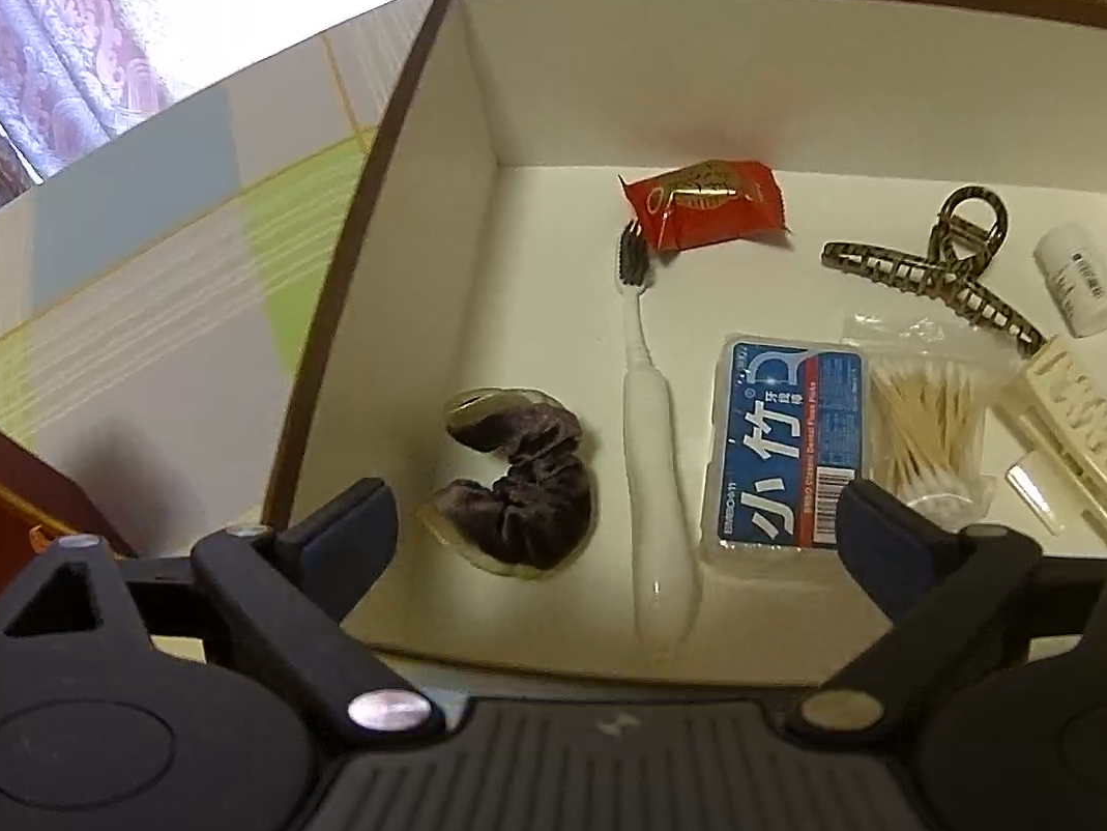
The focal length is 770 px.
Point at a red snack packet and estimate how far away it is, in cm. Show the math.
Pixel: (701, 203)
Endpoints: (697, 164), (712, 242)
Apparent size = sqrt((712 - 697)^2 + (242 - 164)^2) = 79 px
Actual size ≈ 3.4 cm
Depth = focal length * actual size / apparent size = 770 * 3.4 / 79 = 33.1 cm
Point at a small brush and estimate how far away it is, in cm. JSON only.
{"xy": [662, 545], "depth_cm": 26.2}
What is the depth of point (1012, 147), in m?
0.328
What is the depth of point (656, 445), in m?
0.282
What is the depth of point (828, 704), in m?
0.061
